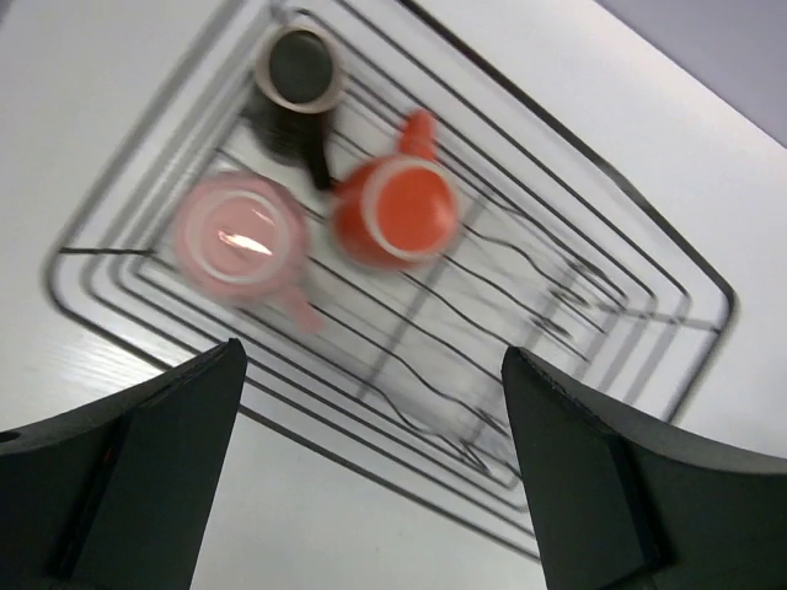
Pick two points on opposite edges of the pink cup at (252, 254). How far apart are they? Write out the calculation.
True span ~ 6.7 cm
Opposite edges: (235, 304), (278, 185)
Apparent span = sqrt((278 - 235)**2 + (304 - 185)**2) = 127 px
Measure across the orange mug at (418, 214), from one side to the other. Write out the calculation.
True span ~ 7.1 cm
Opposite edges: (367, 161), (448, 245)
Apparent span = sqrt((448 - 367)**2 + (245 - 161)**2) = 117 px
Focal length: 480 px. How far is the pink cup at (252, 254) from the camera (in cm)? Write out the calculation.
Distance = focal length * true span / apparent span = 480 * 6.7 / 127 = 25.3 cm
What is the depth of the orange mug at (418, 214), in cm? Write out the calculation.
Distance = focal length * true span / apparent span = 480 * 7.1 / 117 = 29.1 cm
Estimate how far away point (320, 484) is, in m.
0.410
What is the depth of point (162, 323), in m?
0.361
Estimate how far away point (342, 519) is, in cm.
41.8
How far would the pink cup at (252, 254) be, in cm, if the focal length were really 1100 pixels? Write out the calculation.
Distance = focal length * true span / apparent span = 1100 * 6.7 / 127 = 58.0 cm
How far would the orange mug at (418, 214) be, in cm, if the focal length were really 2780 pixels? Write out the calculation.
Distance = focal length * true span / apparent span = 2780 * 7.1 / 117 = 168.7 cm
